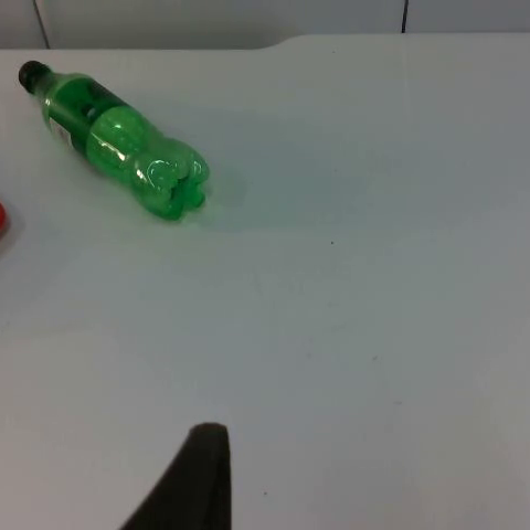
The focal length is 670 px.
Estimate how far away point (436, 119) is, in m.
0.625
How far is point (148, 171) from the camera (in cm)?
52.4
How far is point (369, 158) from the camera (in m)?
0.595
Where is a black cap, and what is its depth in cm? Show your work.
Position in the image: (31, 72)
Endpoints: (22, 86), (40, 63)
Apparent size = √((40 − 22)² + (86 − 63)²) = 29 px
Physical size ≈ 2.7 cm
Distance from the camera = focal length × physical size ÷ apparent size = 670 × 2.7 ÷ 29 = 62.4 cm
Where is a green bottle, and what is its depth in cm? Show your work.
Position in the image: (163, 171)
Endpoints: (90, 162), (133, 108)
Apparent size = √((133 − 90)² + (162 − 108)²) = 69 px
Physical size ≈ 5.7 cm
Distance from the camera = focal length × physical size ÷ apparent size = 670 × 5.7 ÷ 69 = 55.3 cm
